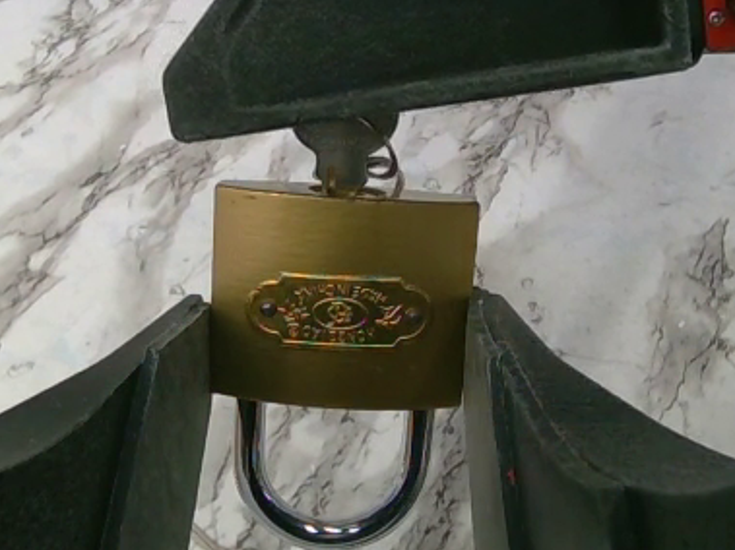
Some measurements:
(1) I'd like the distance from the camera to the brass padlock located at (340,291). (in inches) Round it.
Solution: 5
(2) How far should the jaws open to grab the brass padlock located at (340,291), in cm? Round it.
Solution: 5
